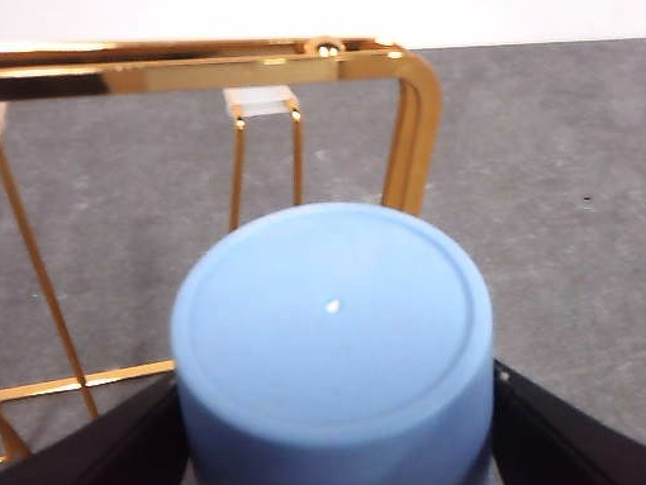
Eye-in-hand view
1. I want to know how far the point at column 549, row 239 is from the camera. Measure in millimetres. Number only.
380
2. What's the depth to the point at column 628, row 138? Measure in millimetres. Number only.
497
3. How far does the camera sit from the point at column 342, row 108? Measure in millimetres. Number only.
509
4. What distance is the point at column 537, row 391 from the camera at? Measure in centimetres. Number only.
11.1
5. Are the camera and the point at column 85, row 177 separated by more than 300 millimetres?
yes
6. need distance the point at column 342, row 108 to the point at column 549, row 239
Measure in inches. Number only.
8.6
